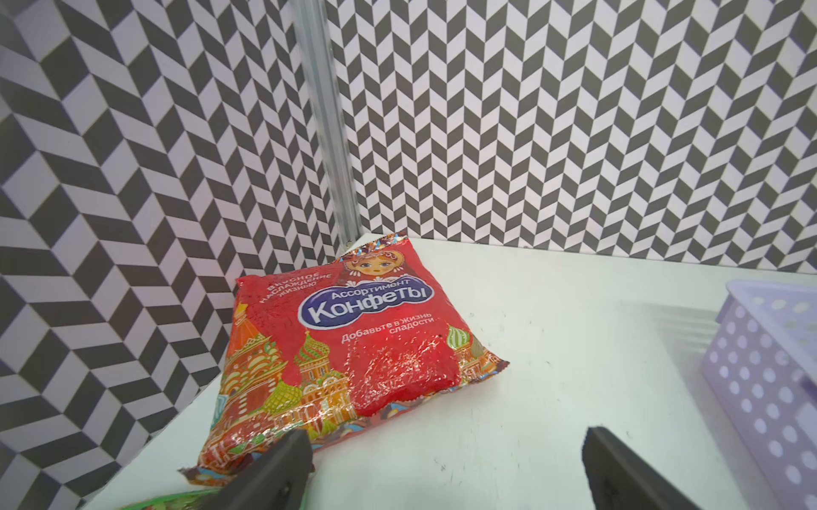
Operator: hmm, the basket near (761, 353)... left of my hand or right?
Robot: Right.
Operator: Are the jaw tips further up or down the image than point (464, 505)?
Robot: Up.
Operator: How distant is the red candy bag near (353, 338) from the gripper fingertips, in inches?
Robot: 6.3 in.
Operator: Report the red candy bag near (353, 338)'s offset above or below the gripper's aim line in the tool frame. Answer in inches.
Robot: Down by 2.6 in.
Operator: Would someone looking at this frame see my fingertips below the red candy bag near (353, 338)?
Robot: Yes.
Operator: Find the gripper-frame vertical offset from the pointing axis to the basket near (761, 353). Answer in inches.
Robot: Down by 1.6 in.
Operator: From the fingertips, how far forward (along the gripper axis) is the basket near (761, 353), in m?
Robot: 0.085 m.
